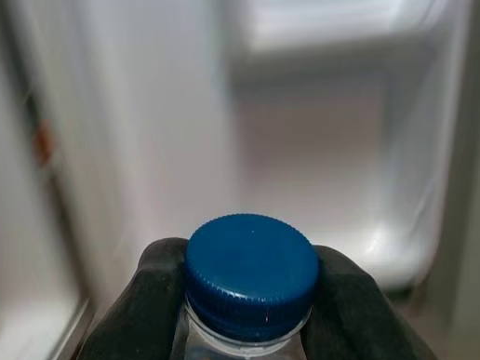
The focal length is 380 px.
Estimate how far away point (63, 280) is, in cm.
44.1
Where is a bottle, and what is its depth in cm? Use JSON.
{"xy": [264, 248], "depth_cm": 7.9}
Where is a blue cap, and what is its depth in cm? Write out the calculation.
Position in the image: (250, 264)
Opposite edges: (185, 278), (316, 278)
Apparent size = 316 - 185 = 131 px
Physical size ≈ 2.6 cm
Distance = focal length · physical size / apparent size = 380 · 2.6 / 131 = 7.5 cm
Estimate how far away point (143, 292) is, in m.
0.075
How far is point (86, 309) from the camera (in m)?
0.440
